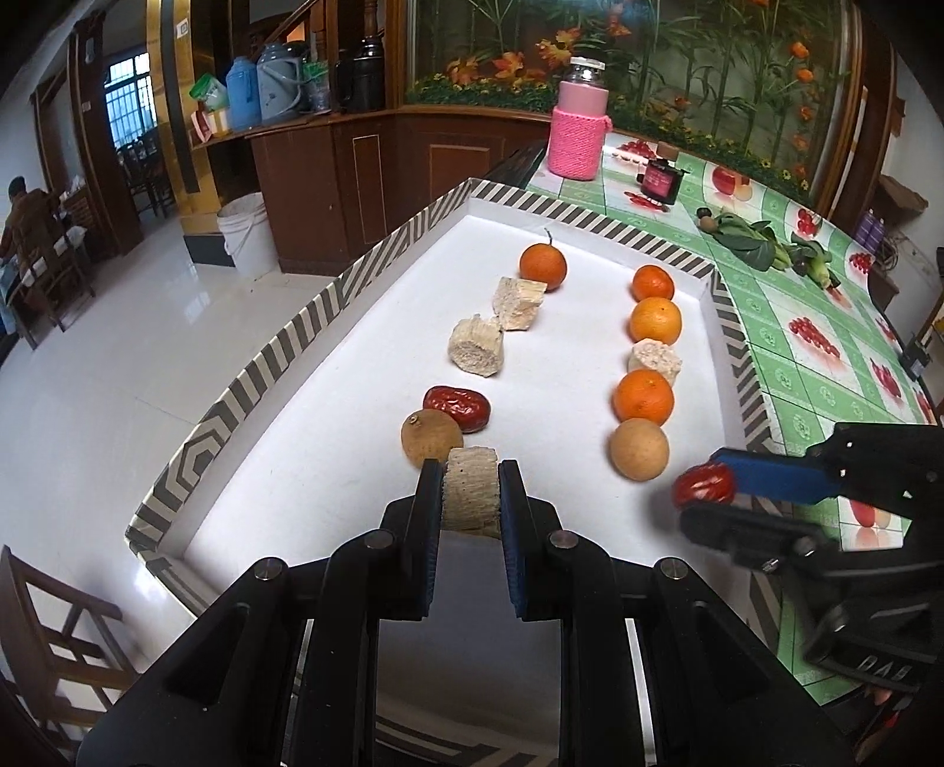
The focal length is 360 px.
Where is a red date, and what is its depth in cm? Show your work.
Location: (458, 407)
Endpoints: (431, 387), (487, 423)
Size in the image = √((487 - 431)² + (423 - 387)²) = 67 px
Actual size ≈ 2.8 cm
Depth = focal length · actual size / size in the image = 360 · 2.8 / 67 = 15.0 cm
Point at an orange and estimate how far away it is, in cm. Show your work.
Location: (543, 264)
Endpoints: (522, 253), (566, 276)
Size in the image = √((566 - 522)² + (276 - 253)²) = 50 px
Actual size ≈ 3.2 cm
Depth = focal length · actual size / size in the image = 360 · 3.2 / 50 = 23.0 cm
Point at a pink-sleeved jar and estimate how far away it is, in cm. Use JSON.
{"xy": [579, 133], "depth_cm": 38.5}
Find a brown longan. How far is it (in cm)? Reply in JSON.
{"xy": [431, 438], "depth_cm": 13.2}
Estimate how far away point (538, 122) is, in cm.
99.1
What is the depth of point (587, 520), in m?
0.136
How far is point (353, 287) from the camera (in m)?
0.174
